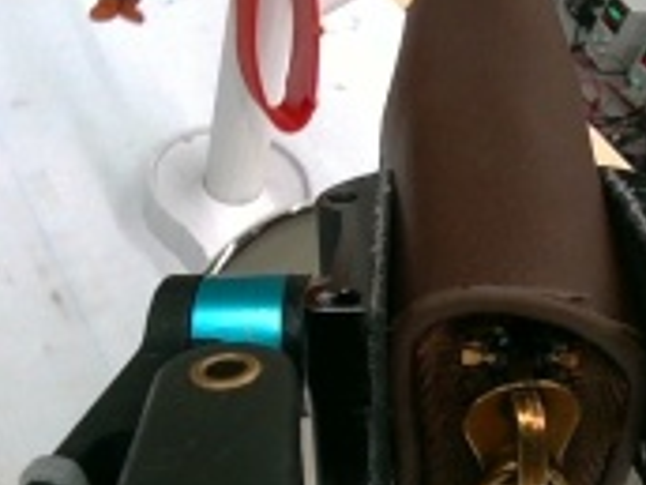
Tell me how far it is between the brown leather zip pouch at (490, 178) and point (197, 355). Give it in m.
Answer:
0.042 m
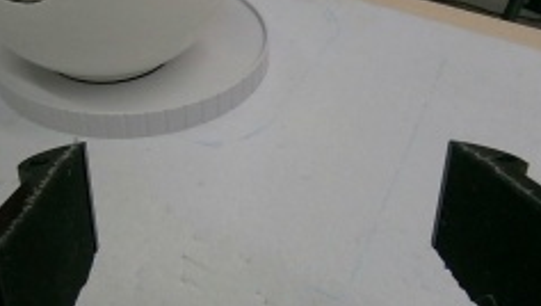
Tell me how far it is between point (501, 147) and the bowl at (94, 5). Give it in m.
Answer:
0.211 m
